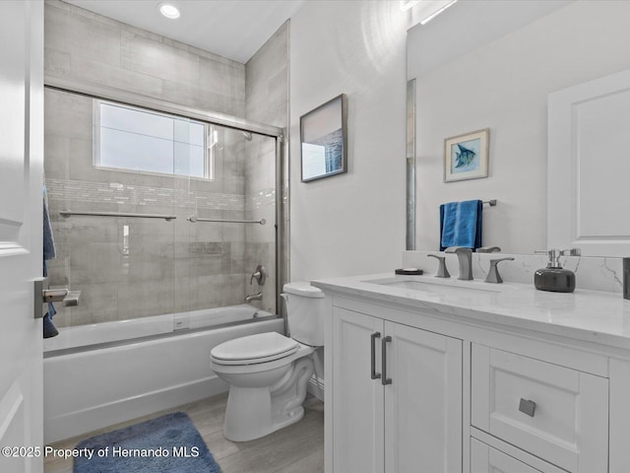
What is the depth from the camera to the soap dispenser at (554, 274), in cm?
96.0
